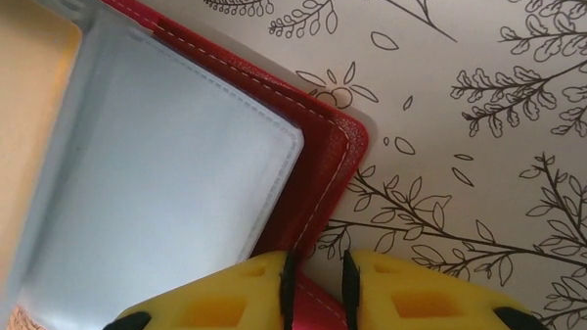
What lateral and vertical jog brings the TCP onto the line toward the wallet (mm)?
Left by 37 mm, up by 23 mm
